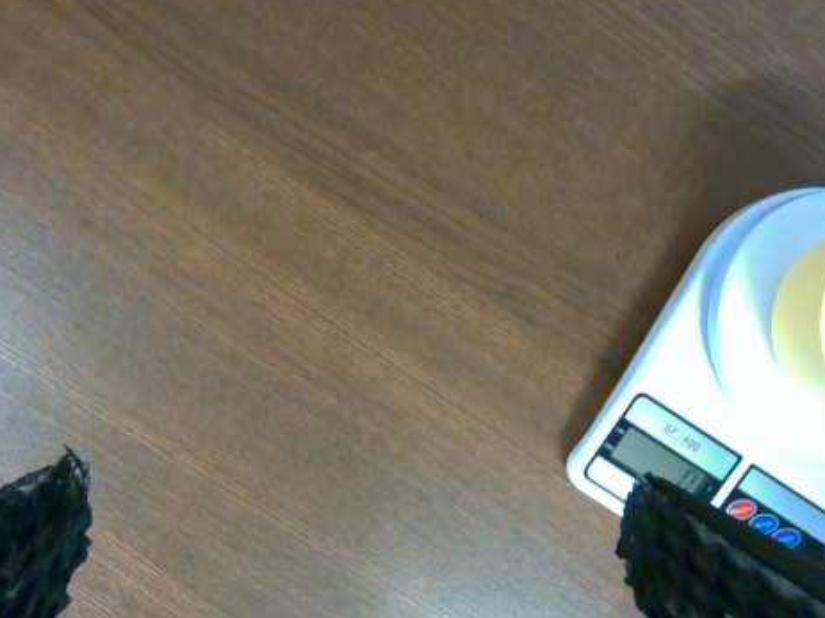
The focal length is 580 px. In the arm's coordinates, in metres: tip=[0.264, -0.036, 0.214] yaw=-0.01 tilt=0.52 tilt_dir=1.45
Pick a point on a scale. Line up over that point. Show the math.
Scale: at (708, 422)
Going straight down, the gripper lands at: (337, 386)
Gap right in the image ≈ 0.198 m
Gap up in the image ≈ -0.017 m
Image right, in the arm's axes = (cos(yaw), sin(yaw)) = (cos(-0.01), sin(-0.01)) = (1.000, -0.010)
Image up, in the arm's axes = (-sin(yaw), cos(yaw)) = (0.010, 1.000)
Move = gap right · image right + gap up · image up = 0.198 · (1.000, -0.010) + (-0.017) · (0.010, 1.000) = (0.198, -0.019) m
Goal = tip + move = (0.264, -0.036) + (0.198, -0.019) = (0.462, -0.055) m
Length of the move = √(0.198² + (-0.019)²) = 0.199 m
Lined up before moving (within 0.02 m)? 0.199 ≥ 0.02, so no
